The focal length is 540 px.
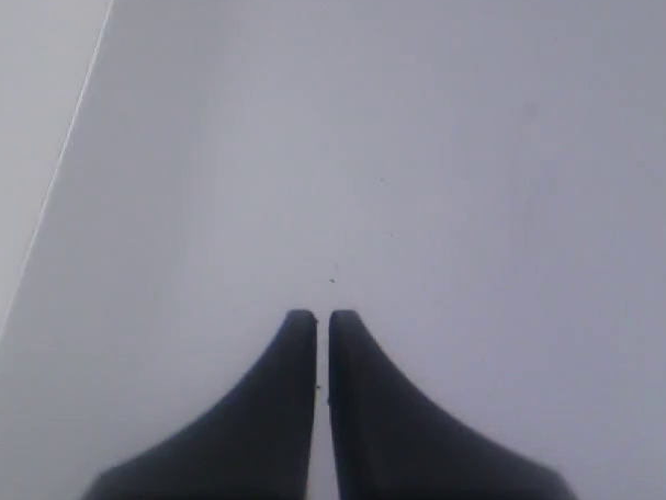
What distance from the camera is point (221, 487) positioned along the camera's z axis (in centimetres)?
5.3

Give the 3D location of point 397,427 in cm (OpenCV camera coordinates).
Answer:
(0.8, 2.2, 6.8)

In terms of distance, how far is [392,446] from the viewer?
0.063 metres

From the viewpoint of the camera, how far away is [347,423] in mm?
70

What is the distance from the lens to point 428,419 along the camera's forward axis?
0.232 feet

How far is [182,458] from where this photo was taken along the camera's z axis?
0.203 feet

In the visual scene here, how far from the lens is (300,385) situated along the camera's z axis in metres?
0.083

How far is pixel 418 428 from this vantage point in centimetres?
6.8

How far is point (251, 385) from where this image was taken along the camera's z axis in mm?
83

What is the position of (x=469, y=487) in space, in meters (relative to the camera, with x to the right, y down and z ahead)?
(0.012, 0.022, 0.051)

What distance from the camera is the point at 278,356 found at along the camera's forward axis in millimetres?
92

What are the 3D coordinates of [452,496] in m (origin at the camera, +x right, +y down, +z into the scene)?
(0.010, 0.022, 0.049)
